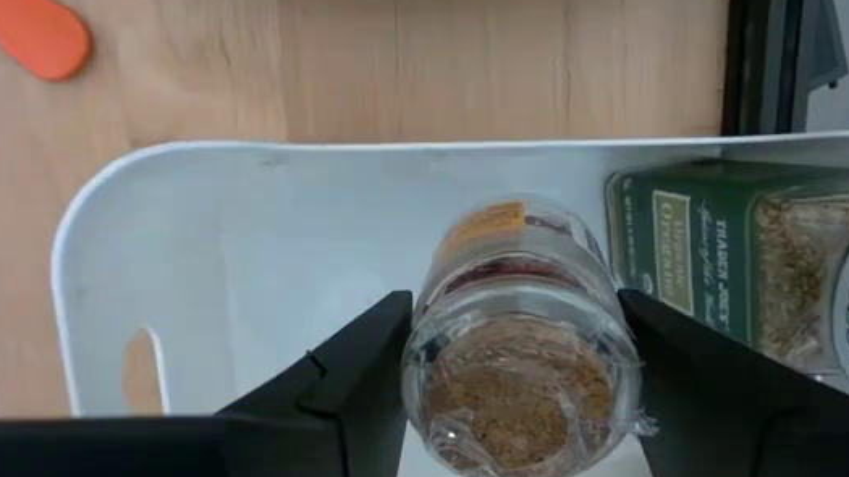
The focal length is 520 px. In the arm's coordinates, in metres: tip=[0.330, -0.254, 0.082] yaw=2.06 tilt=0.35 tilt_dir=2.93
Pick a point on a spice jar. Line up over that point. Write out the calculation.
Spice jar: pixel (518, 351)
Going straight down, the gripper lands at: (510, 308)
Offset right in the picture ≈ -0.008 m
Offset up in the picture ≈ 0.001 m
Picture right, in the arm's axes = (cos(yaw), sin(yaw)) = (cos(2.06), sin(2.06)) = (-0.470, 0.883)
Picture up, in the arm's axes = (-sin(yaw), cos(yaw)) = (-0.883, -0.470)
Move = offset right × picture right + offset up × picture up = -0.008 × (-0.470, 0.883) + 0.001 × (-0.883, -0.470) = (0.003, -0.008) m
New position = tip + move = (0.330, -0.254) + (0.003, -0.008) = (0.333, -0.262) m
Length of the move = √(0.003² + (-0.008)²) = 0.009 m
Lined up before moving (within 0.02 m)? 0.009 < 0.02, so yes
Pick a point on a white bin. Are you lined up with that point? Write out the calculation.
White bin: pixel (248, 235)
Going straight down, the gripper lands at: (510, 308)
Offset right in the picture ≈ -0.064 m
Offset up in the picture ≈ 0.008 m
Picture right, in the arm's axes = (cos(yaw), sin(yaw)) = (cos(2.06), sin(2.06)) = (-0.470, 0.883)
Picture up, in the arm's axes = (-sin(yaw), cos(yaw)) = (-0.883, -0.470)
Move = offset right × picture right + offset up × picture up = -0.064 × (-0.470, 0.883) + 0.008 × (-0.883, -0.470) = (0.023, -0.060) m
New position = tip + move = (0.330, -0.254) + (0.023, -0.060) = (0.353, -0.314) m
Length of the move = √(0.023² + (-0.060)²) = 0.064 m
Lined up (within 0.02 m)? 0.064 ≥ 0.02, so no
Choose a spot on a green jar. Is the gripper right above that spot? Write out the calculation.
Green jar: pixel (717, 257)
Going straight down, the gripper lands at: (510, 308)
Offset right in the picture ≈ 0.055 m
Offset up in the picture ≈ 0.008 m
Picture right, in the arm's axes = (cos(yaw), sin(yaw)) = (cos(2.06), sin(2.06)) = (-0.470, 0.883)
Picture up, in the arm's axes = (-sin(yaw), cos(yaw)) = (-0.883, -0.470)
Move = offset right × picture right + offset up × picture up = 0.055 × (-0.470, 0.883) + 0.008 × (-0.883, -0.470) = (-0.033, 0.045) m
New position = tip + move = (0.330, -0.254) + (-0.033, 0.045) = (0.297, -0.209) m
Length of the move = √((-0.033)² + 0.045²) = 0.056 m
Lined up (within 0.02 m)? 0.056 ≥ 0.02, so no
